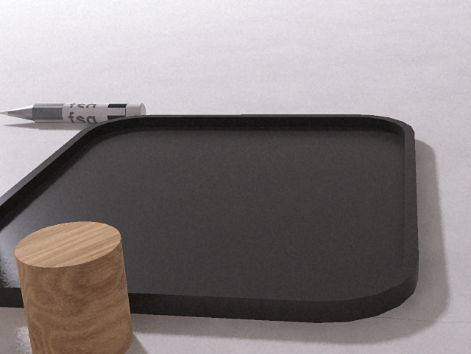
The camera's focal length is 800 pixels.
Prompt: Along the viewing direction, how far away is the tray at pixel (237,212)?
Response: I'd say 516mm.

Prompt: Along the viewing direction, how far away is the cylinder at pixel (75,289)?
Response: I'd say 350mm.

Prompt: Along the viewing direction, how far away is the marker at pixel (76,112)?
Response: I'd say 733mm.

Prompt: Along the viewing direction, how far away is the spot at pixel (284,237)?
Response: I'd say 478mm.

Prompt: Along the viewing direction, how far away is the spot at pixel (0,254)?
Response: I'd say 479mm.

